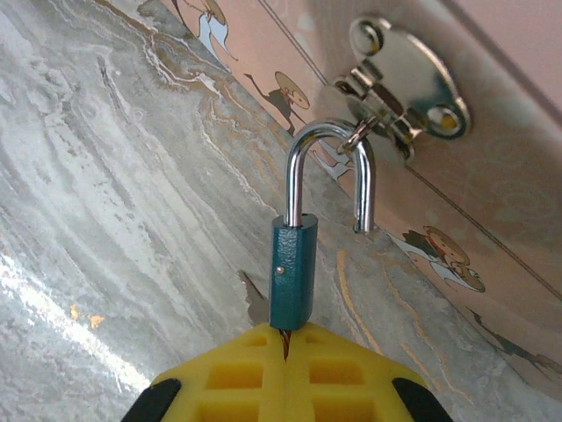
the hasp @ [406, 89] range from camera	5.6 cm
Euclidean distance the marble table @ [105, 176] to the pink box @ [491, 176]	11.4 cm
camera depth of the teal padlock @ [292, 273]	8.2 cm
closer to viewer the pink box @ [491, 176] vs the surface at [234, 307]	The pink box @ [491, 176]
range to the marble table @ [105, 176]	11.8 cm
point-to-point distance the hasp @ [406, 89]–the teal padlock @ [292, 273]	4.7 cm
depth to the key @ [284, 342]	8.0 cm
